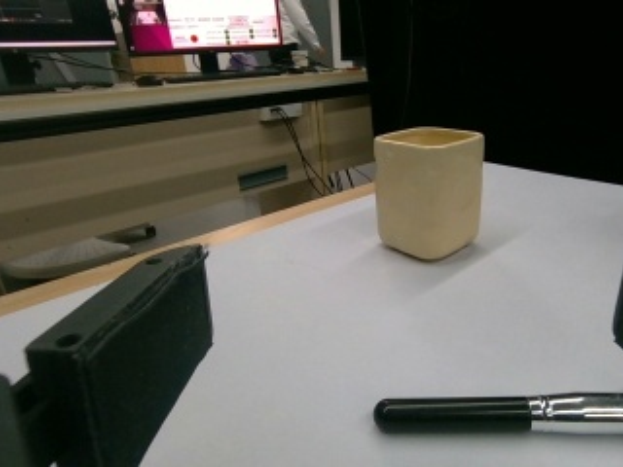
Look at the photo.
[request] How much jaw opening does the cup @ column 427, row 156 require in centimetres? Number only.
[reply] 9.7
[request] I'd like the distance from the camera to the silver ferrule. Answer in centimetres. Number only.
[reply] 21.2
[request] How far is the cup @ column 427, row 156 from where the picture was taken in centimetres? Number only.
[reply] 35.5
